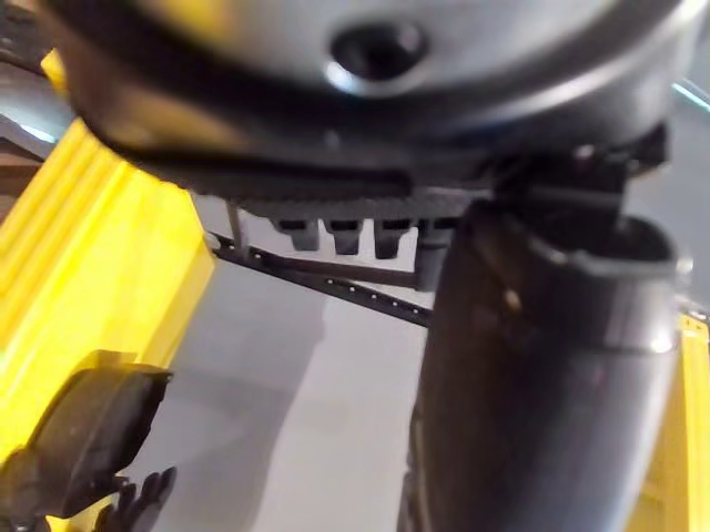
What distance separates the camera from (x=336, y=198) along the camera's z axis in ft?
0.22

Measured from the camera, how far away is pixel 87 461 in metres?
0.28

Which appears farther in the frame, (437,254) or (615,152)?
(437,254)

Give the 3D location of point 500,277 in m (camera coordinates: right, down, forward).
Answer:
(0.020, -0.001, 0.051)

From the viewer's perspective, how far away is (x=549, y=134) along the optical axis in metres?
0.05

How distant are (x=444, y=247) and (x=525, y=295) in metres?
0.05

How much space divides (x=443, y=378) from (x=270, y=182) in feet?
0.16

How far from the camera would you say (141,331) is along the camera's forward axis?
457mm

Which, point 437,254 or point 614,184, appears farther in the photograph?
point 437,254

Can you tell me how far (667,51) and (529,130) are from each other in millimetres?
19

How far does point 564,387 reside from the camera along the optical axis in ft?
0.15

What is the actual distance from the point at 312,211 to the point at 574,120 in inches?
2.04

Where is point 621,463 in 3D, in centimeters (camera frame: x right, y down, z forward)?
(3.6, 2.6, 4.7)

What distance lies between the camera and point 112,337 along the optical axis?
1.245 feet

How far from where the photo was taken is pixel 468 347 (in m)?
0.06

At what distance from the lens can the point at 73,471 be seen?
0.27 metres

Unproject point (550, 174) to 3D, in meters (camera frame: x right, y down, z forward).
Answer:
(0.028, -0.017, 0.052)

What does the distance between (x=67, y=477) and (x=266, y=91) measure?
366mm

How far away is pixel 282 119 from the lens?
0.164ft

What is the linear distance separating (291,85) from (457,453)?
0.217 feet
